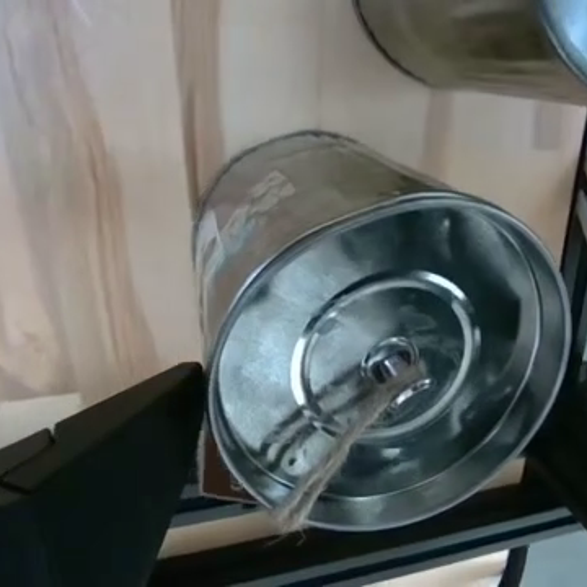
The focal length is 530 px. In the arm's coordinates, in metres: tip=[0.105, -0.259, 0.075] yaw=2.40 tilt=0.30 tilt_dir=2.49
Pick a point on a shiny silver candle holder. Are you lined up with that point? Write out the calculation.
Shiny silver candle holder: pixel (380, 375)
Going straight down, the gripper lands at: (379, 366)
Offset right in the picture ~ 0.001 m
Offset up in the picture ~ -0.003 m
Picture right, in the arm's axes = (cos(yaw), sin(yaw)) = (cos(2.40), sin(2.40)) = (-0.737, 0.675)
Picture up, in the arm's axes = (-sin(yaw), cos(yaw)) = (-0.675, -0.737)
Move = offset right * picture right + offset up * picture up = 0.001 * (-0.737, 0.675) + (-0.003) * (-0.675, -0.737) = (0.001, 0.003) m
Target = tip + move = (0.105, -0.259) + (0.001, 0.003) = (0.106, -0.256) m
Distance to move = sqrt(0.001**2 + 0.003**2) = 0.003 m
Lined up (within 0.02 m)? 0.003 < 0.02, so yes
